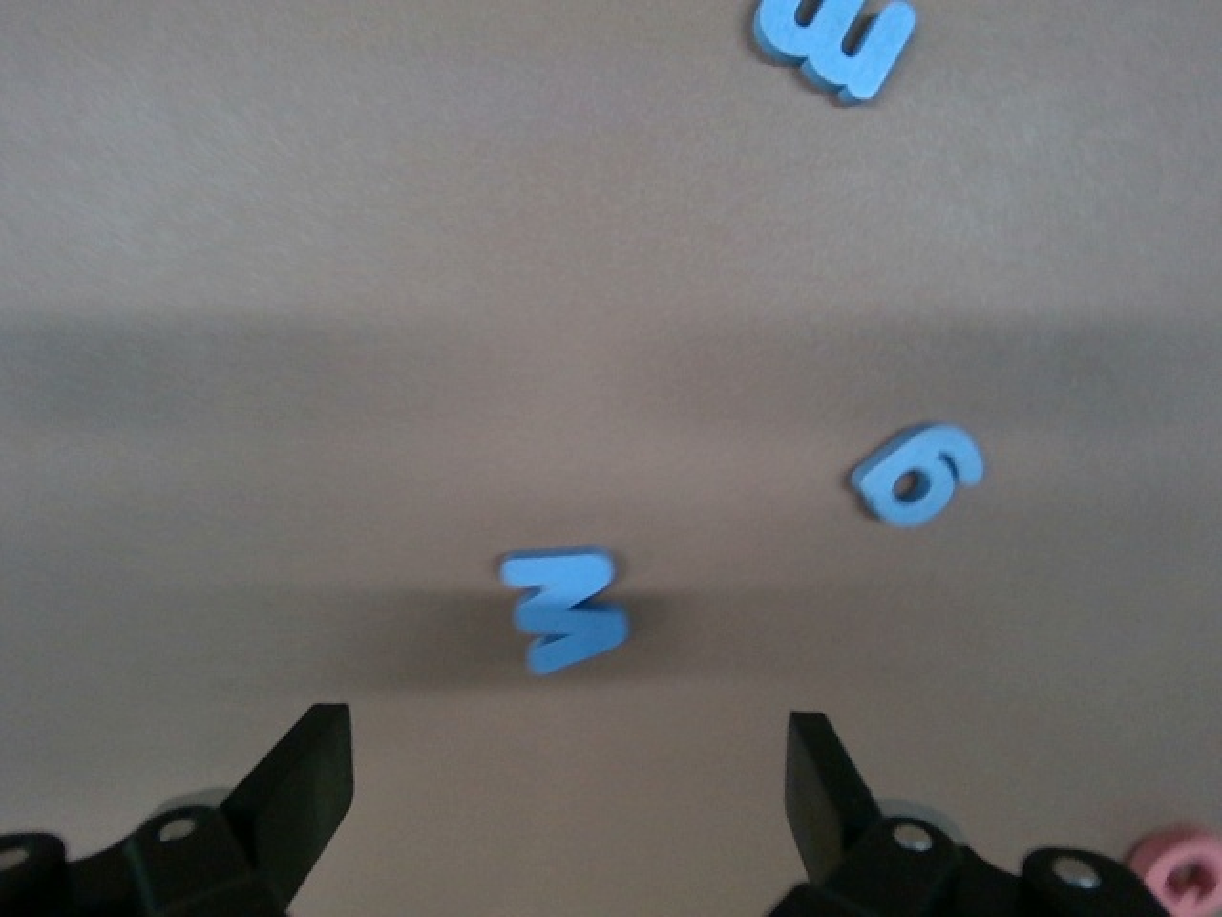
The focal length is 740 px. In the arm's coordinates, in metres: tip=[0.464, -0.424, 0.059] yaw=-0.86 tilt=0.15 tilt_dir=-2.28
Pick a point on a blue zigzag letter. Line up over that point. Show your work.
Blue zigzag letter: pixel (566, 612)
Where the gripper would land: (578, 627)
Error right in the image: about -0.003 m
Error up in the image: about 0.005 m
Image right, in the arm's axes = (cos(yaw), sin(yaw)) = (cos(-0.86), sin(-0.86)) = (0.652, -0.758)
Image up, in the arm's axes = (-sin(yaw), cos(yaw)) = (0.758, 0.652)
Move = error right * image right + error up * image up = -0.003 * (0.652, -0.758) + 0.005 * (0.758, 0.652) = (0.002, 0.006) m
Goal = tip + move = (0.464, -0.424) + (0.002, 0.006) = (0.466, -0.418) m
Distance to move = sqrt(0.002^2 + 0.006^2) = 0.006 m
Lined up before moving (within 0.02 m)? 0.006 < 0.02, so yes
